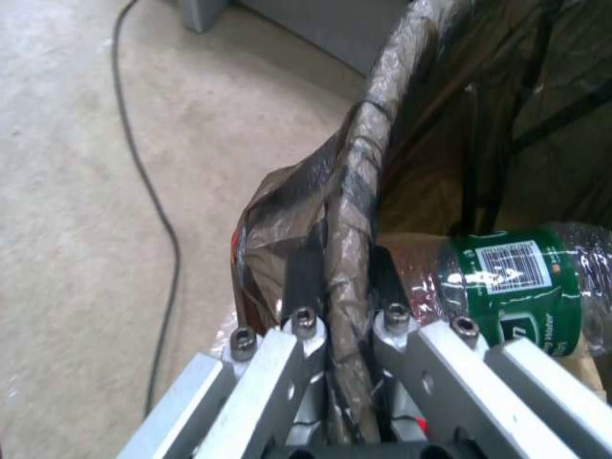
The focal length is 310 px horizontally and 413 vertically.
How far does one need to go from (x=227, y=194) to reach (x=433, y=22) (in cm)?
42.8

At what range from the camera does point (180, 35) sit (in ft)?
2.373

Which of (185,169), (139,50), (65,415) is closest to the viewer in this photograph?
(65,415)

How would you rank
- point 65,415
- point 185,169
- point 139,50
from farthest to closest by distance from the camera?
point 139,50 > point 185,169 > point 65,415

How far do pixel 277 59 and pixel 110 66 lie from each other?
1.164 ft

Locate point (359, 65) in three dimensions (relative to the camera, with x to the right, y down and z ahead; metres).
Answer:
(0.129, -0.298, 0.736)

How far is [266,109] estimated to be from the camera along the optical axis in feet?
2.092

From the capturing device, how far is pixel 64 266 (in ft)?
1.427

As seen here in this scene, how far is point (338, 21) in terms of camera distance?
2.321ft

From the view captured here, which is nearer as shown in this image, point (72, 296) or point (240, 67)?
point (72, 296)

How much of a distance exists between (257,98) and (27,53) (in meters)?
0.472

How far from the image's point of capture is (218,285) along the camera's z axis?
453mm

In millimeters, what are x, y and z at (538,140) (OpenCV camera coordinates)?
(167, -49, 219)

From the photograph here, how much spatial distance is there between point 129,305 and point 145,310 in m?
0.024

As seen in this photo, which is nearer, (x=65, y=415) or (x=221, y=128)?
(x=65, y=415)

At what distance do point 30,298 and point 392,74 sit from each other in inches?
19.80

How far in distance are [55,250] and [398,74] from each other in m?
0.512

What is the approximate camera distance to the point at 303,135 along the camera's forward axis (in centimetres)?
61.6

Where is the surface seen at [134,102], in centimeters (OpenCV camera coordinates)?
(-33.2, -19.0, 60.0)

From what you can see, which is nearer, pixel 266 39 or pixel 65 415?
pixel 65 415

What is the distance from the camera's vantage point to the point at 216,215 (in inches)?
19.93

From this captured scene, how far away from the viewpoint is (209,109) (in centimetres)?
61.6

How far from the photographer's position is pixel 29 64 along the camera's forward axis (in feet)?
2.002
